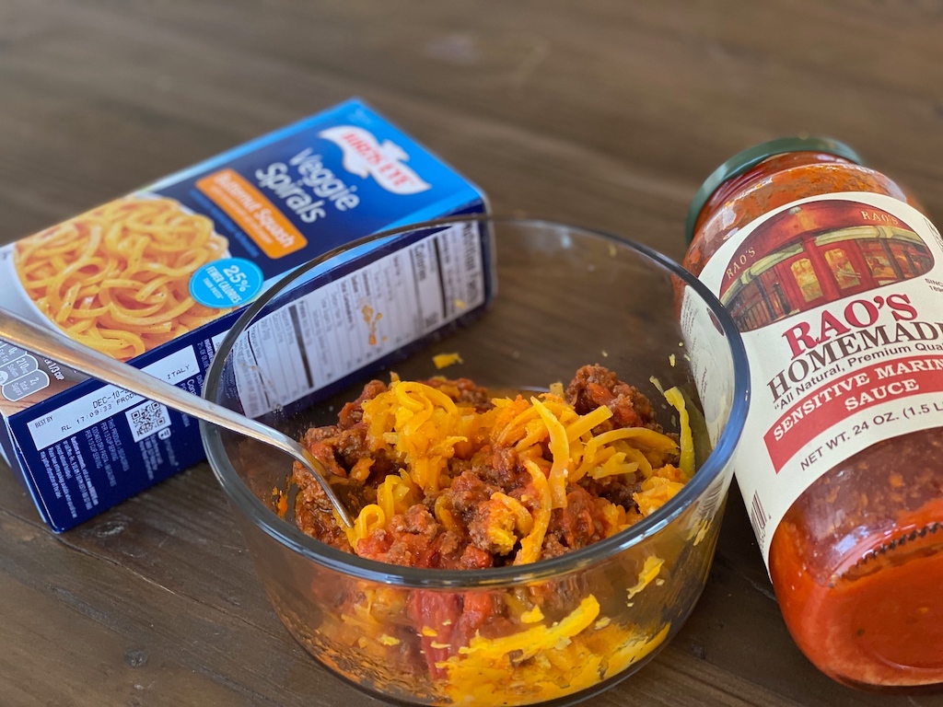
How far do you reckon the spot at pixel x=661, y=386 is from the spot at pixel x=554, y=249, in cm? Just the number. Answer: 7.6
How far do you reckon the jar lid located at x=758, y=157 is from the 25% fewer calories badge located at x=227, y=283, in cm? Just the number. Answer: 18.6
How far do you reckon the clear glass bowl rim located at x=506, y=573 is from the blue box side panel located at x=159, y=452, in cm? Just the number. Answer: 16.4
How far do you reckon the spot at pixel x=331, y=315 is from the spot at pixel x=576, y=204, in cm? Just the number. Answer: 14.3
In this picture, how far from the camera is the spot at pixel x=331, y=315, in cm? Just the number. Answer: 54.5
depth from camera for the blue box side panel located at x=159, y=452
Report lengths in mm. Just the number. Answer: 530
